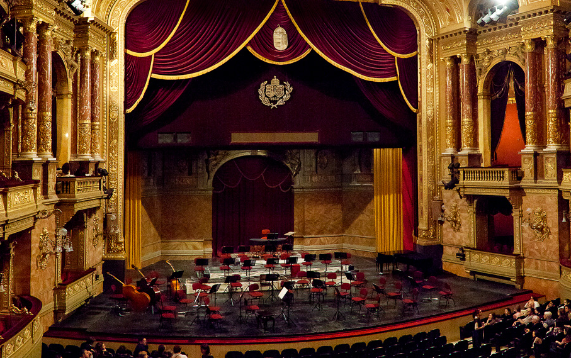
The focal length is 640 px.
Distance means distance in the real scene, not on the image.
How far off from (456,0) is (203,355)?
17872 mm

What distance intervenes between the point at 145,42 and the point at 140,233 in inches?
303

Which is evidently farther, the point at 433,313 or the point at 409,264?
the point at 409,264

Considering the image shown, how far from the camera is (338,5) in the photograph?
26028mm

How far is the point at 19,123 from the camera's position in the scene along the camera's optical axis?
18.1 metres

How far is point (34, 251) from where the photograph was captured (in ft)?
57.4

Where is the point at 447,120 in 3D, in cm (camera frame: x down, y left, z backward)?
(-239, -662, -2588)

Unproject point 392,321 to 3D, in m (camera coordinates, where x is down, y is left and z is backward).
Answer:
(4.02, -3.04, -18.32)

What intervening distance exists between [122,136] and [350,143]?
9.04 m

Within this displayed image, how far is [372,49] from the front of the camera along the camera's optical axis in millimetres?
26172

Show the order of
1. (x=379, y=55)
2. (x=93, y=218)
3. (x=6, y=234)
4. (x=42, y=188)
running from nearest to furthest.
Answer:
1. (x=6, y=234)
2. (x=42, y=188)
3. (x=93, y=218)
4. (x=379, y=55)

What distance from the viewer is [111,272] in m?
23.5

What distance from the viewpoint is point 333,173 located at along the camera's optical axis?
30962 mm

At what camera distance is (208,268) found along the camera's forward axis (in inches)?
1055

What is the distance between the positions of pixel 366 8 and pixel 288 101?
5120 mm

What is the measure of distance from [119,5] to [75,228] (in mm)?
8583

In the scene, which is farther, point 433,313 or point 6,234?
point 433,313

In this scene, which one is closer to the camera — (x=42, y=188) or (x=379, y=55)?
(x=42, y=188)

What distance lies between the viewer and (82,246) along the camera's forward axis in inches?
833

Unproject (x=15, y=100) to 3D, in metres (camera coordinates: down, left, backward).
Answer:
(-2.10, 7.21, -17.47)

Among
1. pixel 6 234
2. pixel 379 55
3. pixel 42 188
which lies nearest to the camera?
pixel 6 234

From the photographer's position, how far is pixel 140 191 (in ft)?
87.7

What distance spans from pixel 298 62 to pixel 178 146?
19.8ft
